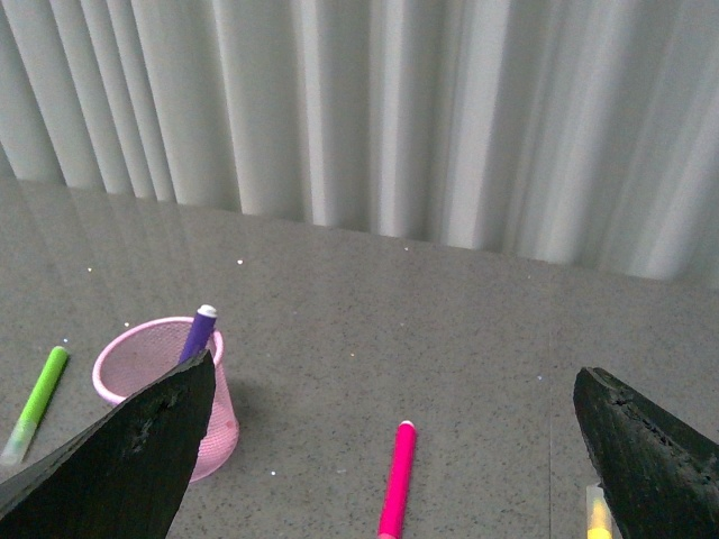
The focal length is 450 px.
> If the green marker @ x=34, y=410 is towed to the left on screen, is it being pulled toward the pink pen @ x=398, y=485?
no
> If the arm slides the green marker @ x=34, y=410 to the left in the image, does that move it away from or toward the pink pen @ x=398, y=485?
away from
